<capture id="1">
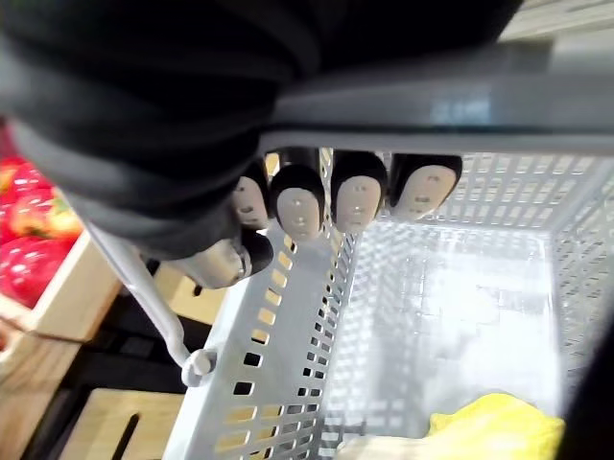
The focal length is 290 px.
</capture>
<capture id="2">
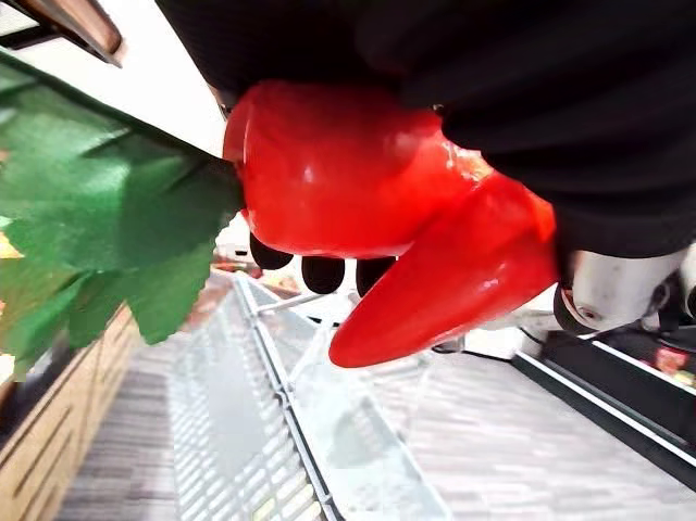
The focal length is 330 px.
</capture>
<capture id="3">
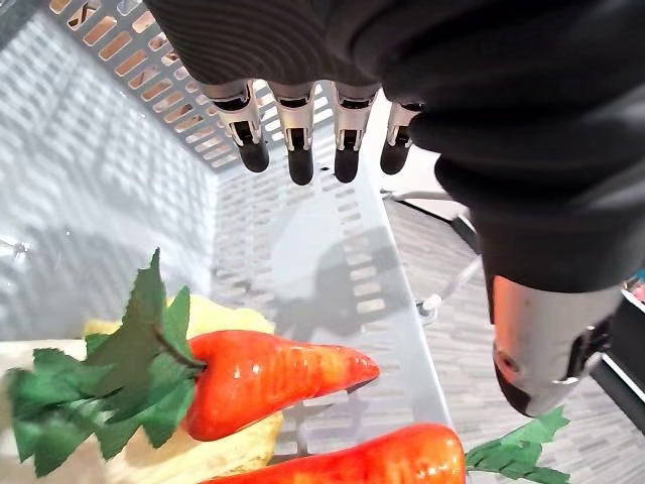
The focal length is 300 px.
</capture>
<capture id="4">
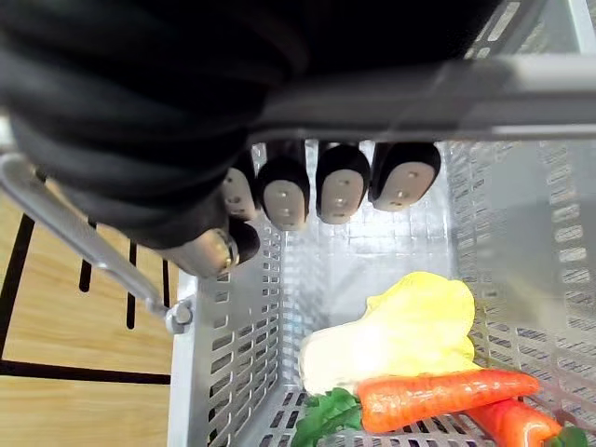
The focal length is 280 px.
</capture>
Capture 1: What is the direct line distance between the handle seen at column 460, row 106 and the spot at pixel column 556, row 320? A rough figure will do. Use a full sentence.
A string stretched from the handle seen at column 460, row 106 to the spot at pixel column 556, row 320 would measure 30 centimeters.
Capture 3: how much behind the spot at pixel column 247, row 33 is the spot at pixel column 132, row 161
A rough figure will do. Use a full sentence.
Relative to the spot at pixel column 247, row 33, the spot at pixel column 132, row 161 is further back by 21 centimeters.
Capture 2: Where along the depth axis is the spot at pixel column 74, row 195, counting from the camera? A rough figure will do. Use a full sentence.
The spot at pixel column 74, row 195 lies at roughly 8 centimeters from the camera.
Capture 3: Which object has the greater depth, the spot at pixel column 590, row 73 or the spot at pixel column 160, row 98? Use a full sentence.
Of the spot at pixel column 590, row 73 and the spot at pixel column 160, row 98, the more distant from the viewpoint is the spot at pixel column 160, row 98.
